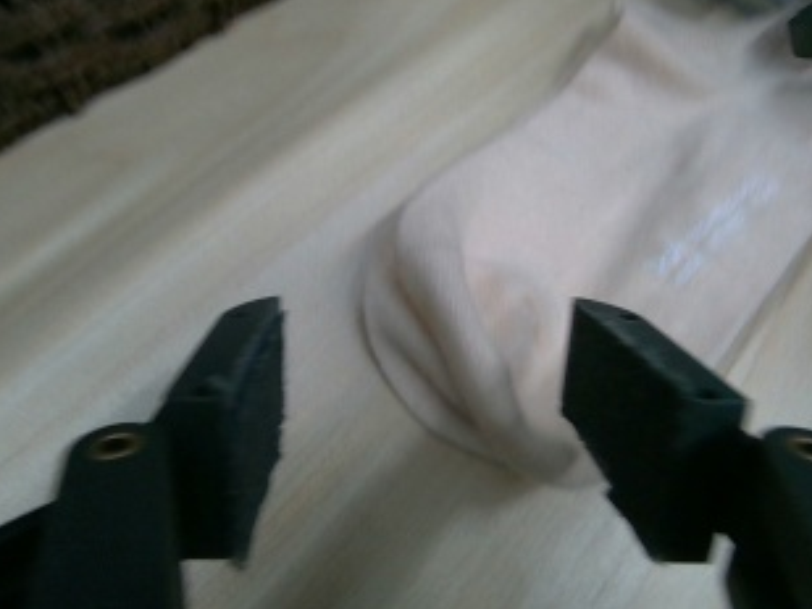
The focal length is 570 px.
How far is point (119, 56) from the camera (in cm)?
15.2
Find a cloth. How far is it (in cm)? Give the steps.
Position in the image: (647, 203)
Endpoints: (527, 123), (730, 346)
Span in pixels = √((730 − 527)² + (346 − 123)²) = 302 px
Real span ≈ 8.5 cm
Depth = focal length × real span / span in pixels = 570 × 8.5 / 302 = 16.0 cm
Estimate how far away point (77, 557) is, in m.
0.051
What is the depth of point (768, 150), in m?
0.179
